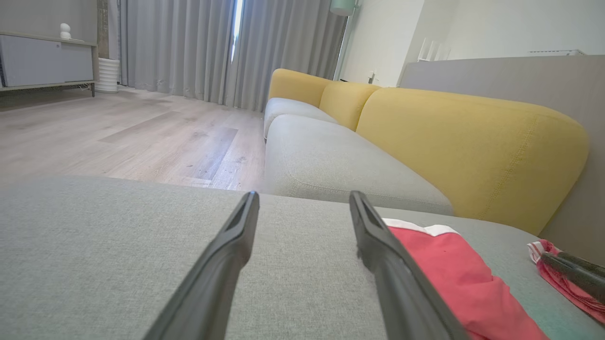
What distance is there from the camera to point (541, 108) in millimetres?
645

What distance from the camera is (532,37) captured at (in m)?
1.10

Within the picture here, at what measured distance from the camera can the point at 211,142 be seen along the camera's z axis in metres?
1.73

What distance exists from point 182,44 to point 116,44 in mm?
797

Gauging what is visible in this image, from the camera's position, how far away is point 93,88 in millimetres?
2157

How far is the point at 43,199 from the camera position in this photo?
0.911ft

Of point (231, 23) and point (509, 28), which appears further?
point (231, 23)

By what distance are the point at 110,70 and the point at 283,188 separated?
2894mm

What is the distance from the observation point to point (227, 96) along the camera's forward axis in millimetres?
3338

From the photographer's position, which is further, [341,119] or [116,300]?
[341,119]

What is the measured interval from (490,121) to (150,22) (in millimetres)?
3763

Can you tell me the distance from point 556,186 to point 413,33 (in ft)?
4.83

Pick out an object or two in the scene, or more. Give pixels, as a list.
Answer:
- low cabinet [42,61]

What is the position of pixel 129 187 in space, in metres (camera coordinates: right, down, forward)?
(-0.264, 0.011, 0.347)

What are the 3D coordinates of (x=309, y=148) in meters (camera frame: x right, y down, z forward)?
(0.025, -0.113, 0.817)

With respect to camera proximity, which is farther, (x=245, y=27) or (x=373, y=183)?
(x=245, y=27)

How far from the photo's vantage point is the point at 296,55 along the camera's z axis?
3.27 metres

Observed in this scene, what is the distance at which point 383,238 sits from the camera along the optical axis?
76 mm
